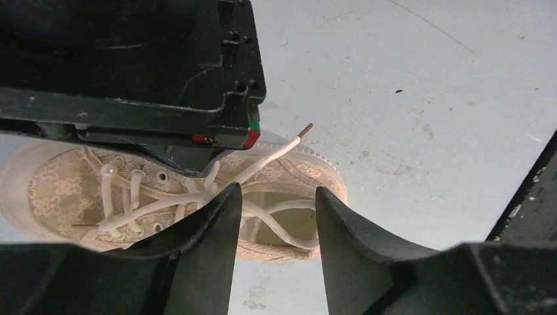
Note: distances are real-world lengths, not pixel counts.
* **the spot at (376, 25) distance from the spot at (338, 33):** 3 centimetres
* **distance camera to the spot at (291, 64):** 23 centimetres
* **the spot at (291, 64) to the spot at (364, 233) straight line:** 17 centimetres
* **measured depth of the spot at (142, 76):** 7 centimetres
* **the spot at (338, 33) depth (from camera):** 23 centimetres
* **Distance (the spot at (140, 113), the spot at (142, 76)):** 1 centimetre
